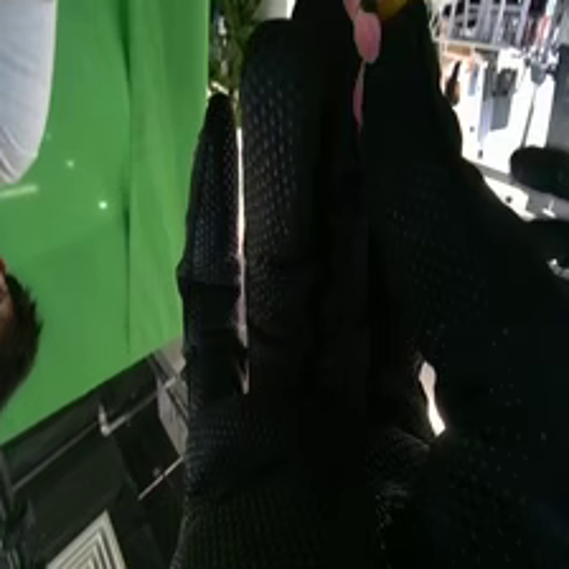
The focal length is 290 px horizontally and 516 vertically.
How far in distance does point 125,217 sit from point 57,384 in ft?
1.498

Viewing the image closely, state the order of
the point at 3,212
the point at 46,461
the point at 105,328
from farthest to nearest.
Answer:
the point at 46,461
the point at 105,328
the point at 3,212

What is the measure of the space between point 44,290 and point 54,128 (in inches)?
13.12

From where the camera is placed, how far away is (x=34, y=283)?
1.010 metres

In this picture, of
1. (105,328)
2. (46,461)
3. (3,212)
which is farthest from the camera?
(46,461)

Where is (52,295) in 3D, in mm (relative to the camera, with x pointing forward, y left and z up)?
(1065, 880, -29)

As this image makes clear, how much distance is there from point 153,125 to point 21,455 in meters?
1.629

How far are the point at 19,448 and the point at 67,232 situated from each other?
4.568 ft

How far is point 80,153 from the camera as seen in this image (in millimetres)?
1053

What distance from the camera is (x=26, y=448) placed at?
73.62 inches

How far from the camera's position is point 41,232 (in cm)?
100.4

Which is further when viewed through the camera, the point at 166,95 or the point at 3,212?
the point at 166,95

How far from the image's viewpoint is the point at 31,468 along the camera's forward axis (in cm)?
183.3

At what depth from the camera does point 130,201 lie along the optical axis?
1232 mm

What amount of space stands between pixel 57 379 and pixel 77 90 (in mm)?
636

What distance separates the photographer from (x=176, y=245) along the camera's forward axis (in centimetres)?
144.4

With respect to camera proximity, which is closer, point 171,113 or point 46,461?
point 171,113

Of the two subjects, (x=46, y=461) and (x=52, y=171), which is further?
(x=46, y=461)

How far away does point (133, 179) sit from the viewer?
4.003ft

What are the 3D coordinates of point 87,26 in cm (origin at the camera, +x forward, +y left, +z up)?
(100.6, 70.6, 50.9)

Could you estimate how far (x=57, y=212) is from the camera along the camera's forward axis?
103.1 centimetres

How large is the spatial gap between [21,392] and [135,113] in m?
0.719

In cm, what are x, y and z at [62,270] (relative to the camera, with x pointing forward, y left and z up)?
(107.8, 85.2, 2.5)
